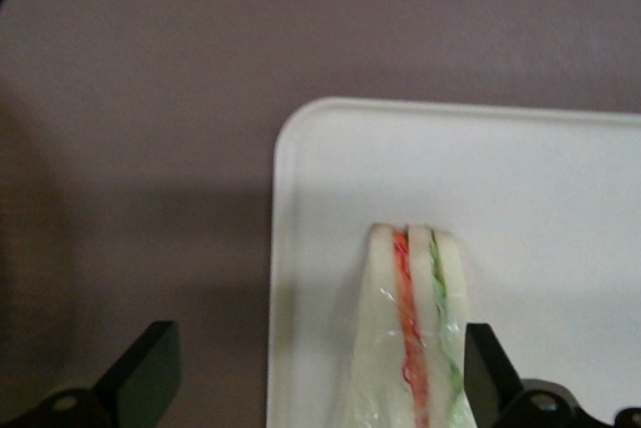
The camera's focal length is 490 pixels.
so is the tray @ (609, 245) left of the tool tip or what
No.
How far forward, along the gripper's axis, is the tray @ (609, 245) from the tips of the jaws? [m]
Around 0.111 m.
